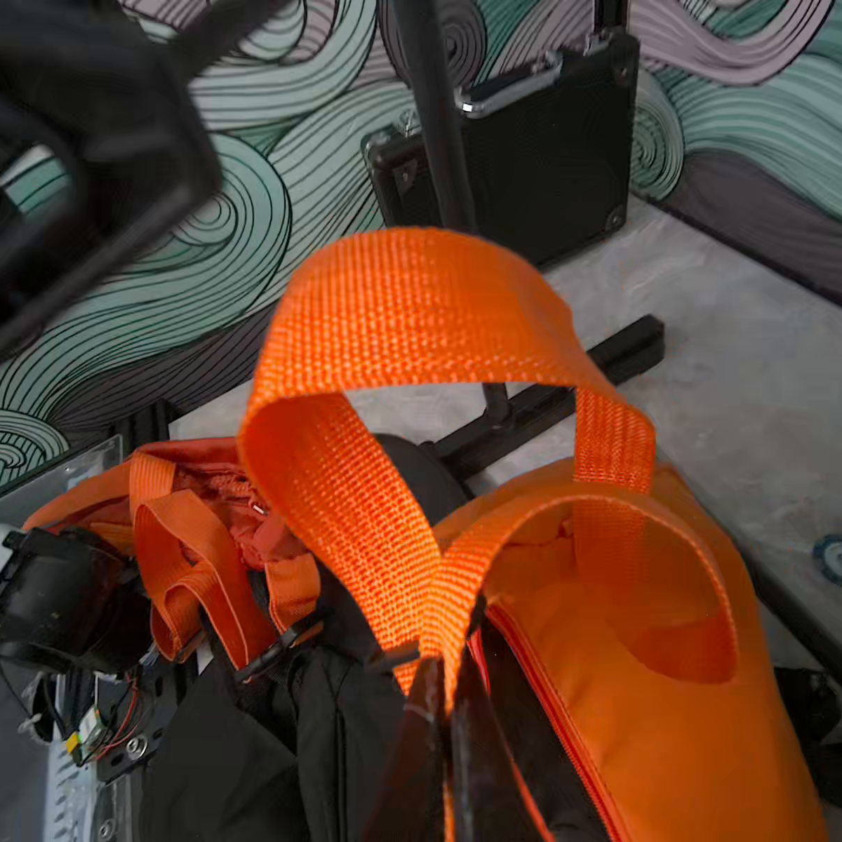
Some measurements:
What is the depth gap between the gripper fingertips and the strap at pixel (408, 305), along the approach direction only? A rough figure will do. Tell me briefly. Still 2 centimetres.
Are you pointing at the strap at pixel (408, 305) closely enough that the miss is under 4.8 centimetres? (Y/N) N
